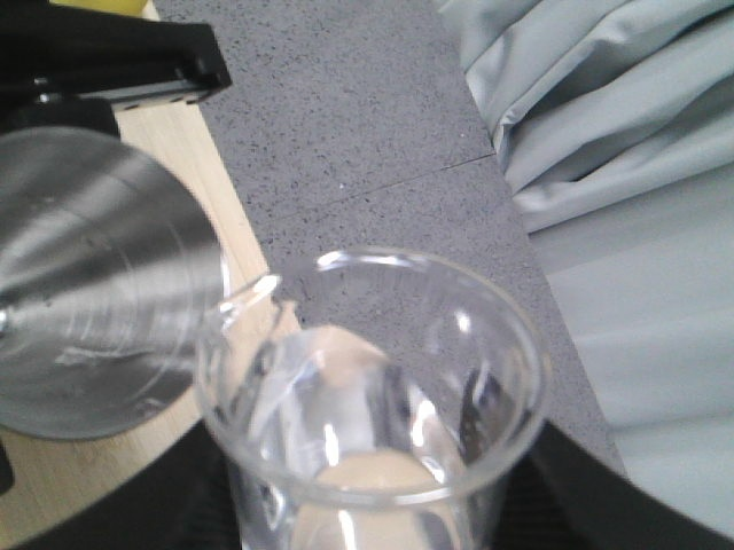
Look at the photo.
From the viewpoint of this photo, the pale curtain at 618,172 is 48.3 centimeters away.
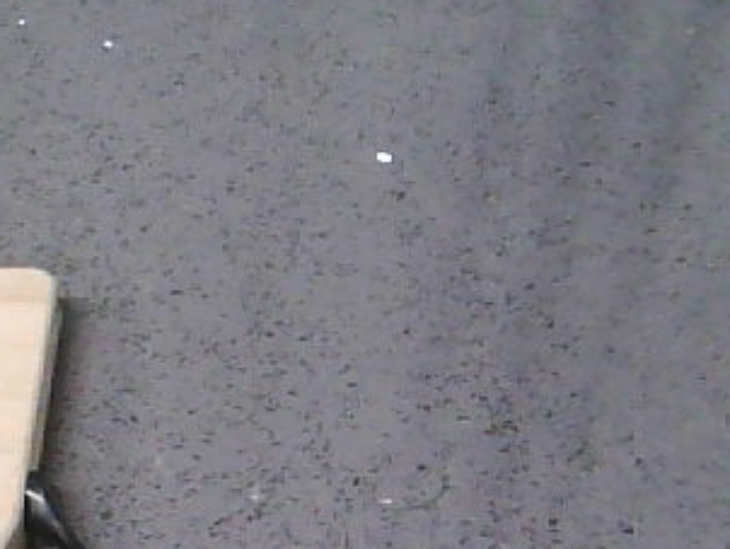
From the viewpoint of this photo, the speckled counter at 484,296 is 41.0 centimeters away.
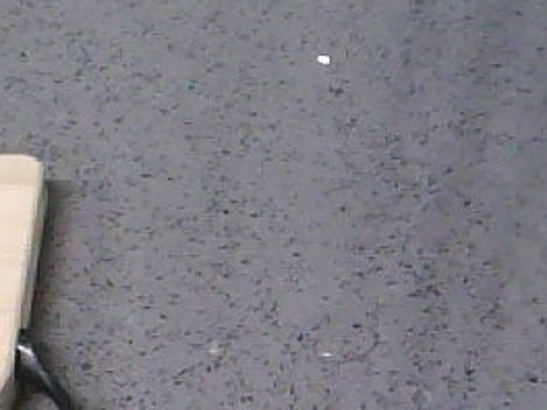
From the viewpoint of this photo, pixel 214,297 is 36.0 centimeters away.
